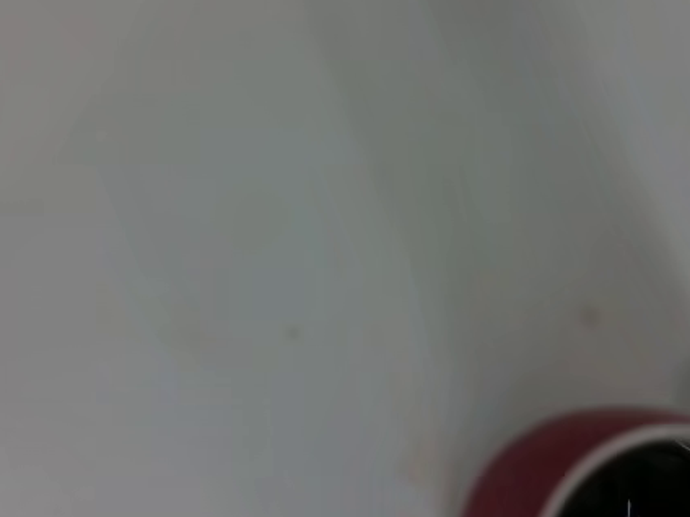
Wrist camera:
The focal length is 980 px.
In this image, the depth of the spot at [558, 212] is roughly 322mm.
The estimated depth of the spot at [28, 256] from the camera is 314mm.
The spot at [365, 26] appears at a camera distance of 332mm.
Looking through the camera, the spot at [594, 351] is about 313mm away.
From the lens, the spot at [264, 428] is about 306mm away.
